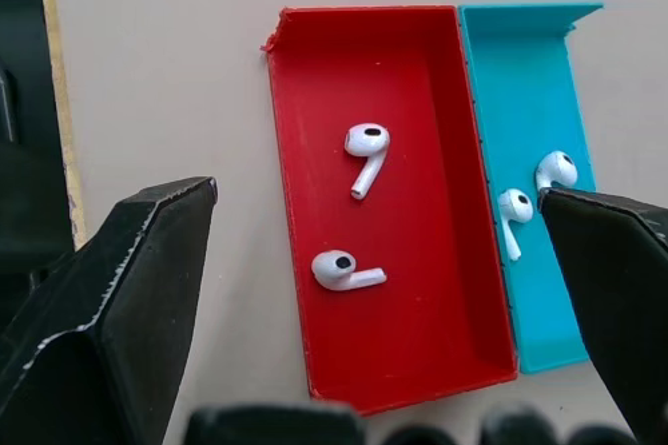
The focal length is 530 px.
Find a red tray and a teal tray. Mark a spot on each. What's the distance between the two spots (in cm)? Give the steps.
Red tray: pixel (422, 336), depth ≈ 20.8 cm
Teal tray: pixel (527, 102), depth ≈ 24.1 cm
Difference across the image ≈ 11.0 cm
Depth difference = 24.1 - 20.8 = 3.3 cm
Total distance = √(difference across the image² + depth difference²) = √(11.0² + 3.3²) = 11.5 cm
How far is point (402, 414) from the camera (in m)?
0.204
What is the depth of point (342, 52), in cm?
21.8
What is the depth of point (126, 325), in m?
0.062
